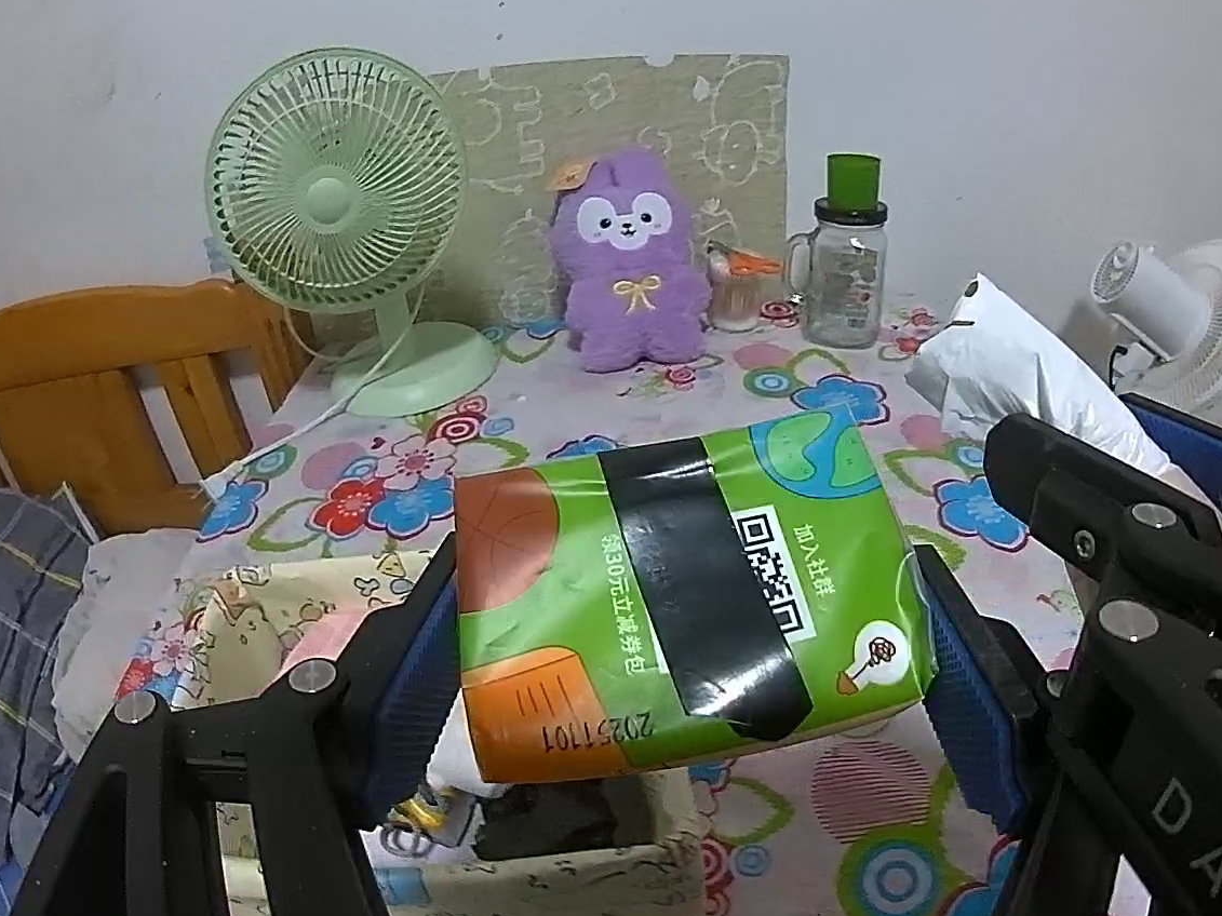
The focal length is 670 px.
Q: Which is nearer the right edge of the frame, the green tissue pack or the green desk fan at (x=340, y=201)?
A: The green tissue pack
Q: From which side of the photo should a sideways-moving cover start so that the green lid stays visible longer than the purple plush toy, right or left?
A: Left
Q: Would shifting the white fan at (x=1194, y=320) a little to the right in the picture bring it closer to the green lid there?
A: No
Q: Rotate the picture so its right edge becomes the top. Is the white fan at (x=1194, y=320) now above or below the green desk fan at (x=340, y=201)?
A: Above
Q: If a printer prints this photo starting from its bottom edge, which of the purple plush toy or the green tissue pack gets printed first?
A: The green tissue pack
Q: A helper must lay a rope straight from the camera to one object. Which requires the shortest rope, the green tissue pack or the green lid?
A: The green tissue pack
